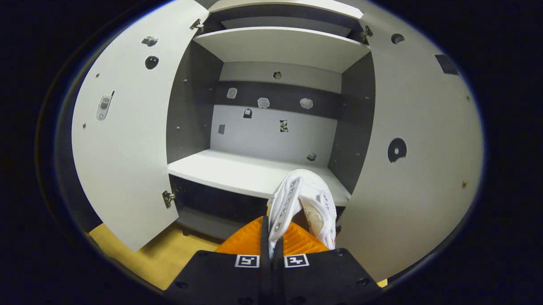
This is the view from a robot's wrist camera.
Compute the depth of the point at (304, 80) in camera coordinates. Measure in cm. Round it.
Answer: 47 cm
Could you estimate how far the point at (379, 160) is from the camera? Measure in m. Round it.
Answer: 0.19 m
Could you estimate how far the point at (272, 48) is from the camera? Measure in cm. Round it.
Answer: 34 cm
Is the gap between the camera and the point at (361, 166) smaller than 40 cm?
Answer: yes
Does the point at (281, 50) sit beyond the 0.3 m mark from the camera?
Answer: yes
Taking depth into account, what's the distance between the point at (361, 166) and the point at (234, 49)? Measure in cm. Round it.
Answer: 56 cm
